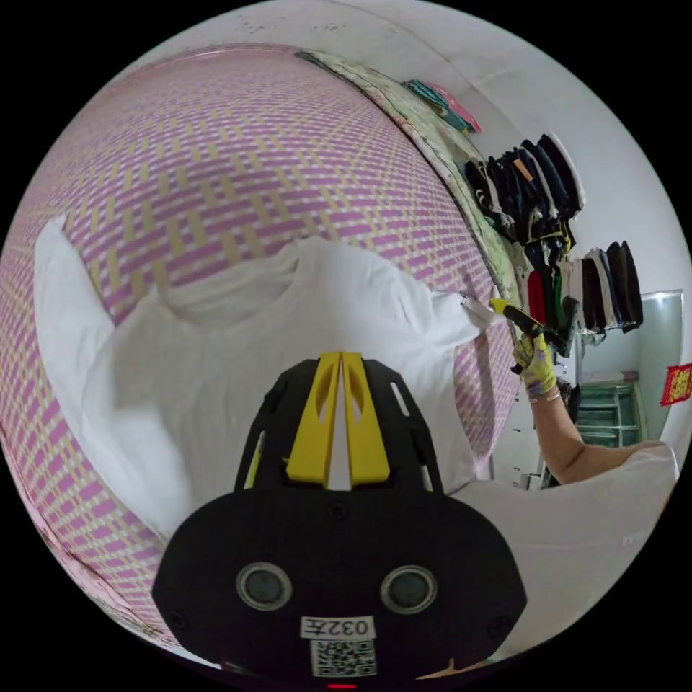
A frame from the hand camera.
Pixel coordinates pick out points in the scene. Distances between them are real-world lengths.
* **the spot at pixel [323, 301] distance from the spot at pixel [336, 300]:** 0.018 m
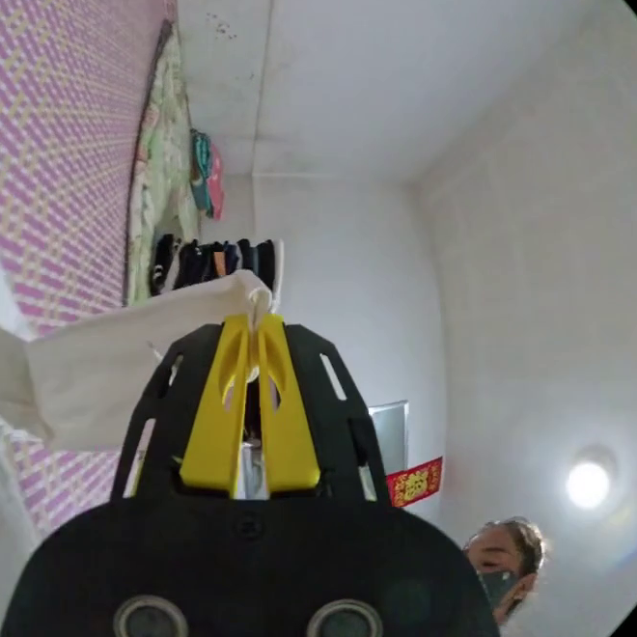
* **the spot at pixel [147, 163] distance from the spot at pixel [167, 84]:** 0.599 m
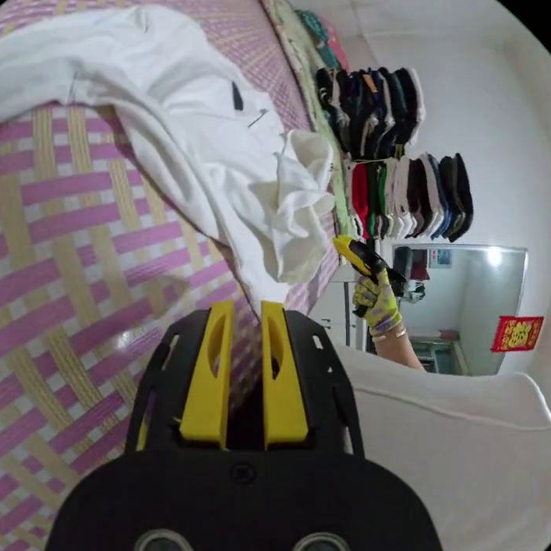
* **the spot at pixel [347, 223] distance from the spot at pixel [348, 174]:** 0.247 m
